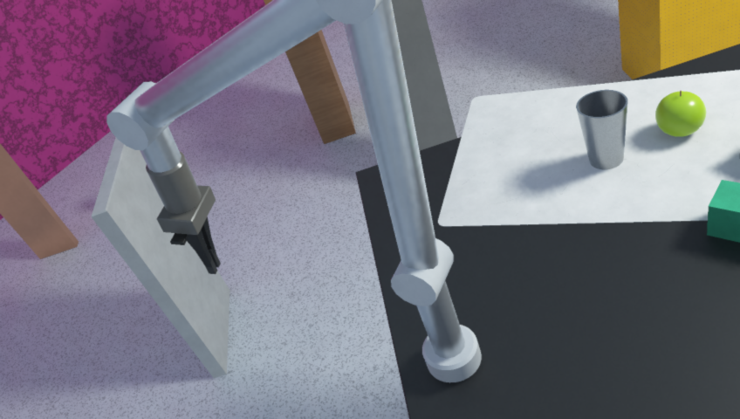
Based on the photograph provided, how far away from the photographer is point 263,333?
89.32 inches

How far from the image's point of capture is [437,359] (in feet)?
2.745

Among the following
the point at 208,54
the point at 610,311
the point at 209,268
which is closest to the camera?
the point at 208,54

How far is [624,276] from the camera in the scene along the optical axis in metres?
0.891

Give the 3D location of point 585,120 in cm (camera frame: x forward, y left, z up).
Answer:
(100.1, -32.6, 13.6)

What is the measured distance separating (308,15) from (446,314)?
39.9 cm

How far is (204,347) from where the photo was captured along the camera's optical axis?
2081 millimetres

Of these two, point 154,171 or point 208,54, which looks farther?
point 154,171

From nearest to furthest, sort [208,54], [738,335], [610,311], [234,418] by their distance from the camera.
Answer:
1. [208,54]
2. [738,335]
3. [610,311]
4. [234,418]

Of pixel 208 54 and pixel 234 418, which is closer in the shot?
pixel 208 54

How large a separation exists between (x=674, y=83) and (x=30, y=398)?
231.2cm

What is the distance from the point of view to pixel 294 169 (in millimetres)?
2969

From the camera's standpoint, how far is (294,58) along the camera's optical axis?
109.05 inches

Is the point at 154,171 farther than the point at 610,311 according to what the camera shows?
No

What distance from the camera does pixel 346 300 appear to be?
226.7 cm

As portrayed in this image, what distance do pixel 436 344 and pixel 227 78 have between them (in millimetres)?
411

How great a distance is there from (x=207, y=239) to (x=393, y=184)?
381 mm

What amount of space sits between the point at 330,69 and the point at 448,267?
218.5 cm

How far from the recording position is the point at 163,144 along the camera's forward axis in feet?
2.554

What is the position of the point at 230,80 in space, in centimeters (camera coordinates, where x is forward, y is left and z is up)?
(64.5, 13.6, 12.6)

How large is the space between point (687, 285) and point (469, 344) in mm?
292

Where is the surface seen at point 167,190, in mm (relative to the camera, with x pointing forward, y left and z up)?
(819, 252, 23)

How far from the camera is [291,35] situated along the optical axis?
1.864 ft
